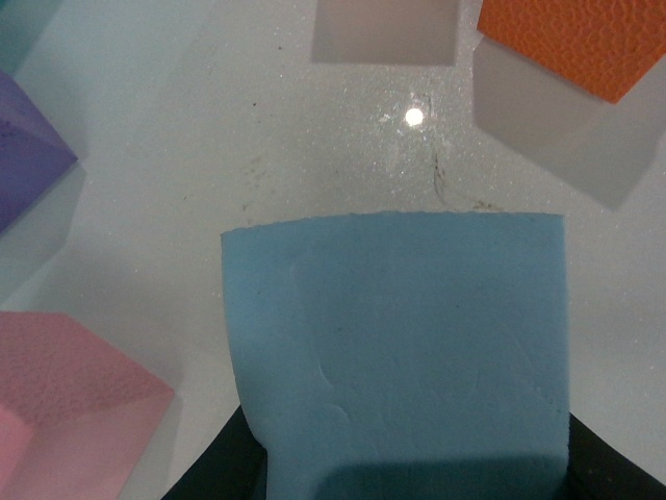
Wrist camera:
> How much distance separates the camera from the point at column 470, row 431, in cm? Tell me briefly.
From the lens, the point at column 470, row 431 is about 6.3 cm away.
> What's the depth of the point at column 416, row 291 in this frame, in cm? Tell me briefly.
Looking through the camera, the point at column 416, row 291 is about 6.6 cm away.
> What is the distance between the camera and the point at column 496, row 405, in cm? Tell me briefly.
The estimated depth of the point at column 496, row 405 from the camera is 6.4 cm.
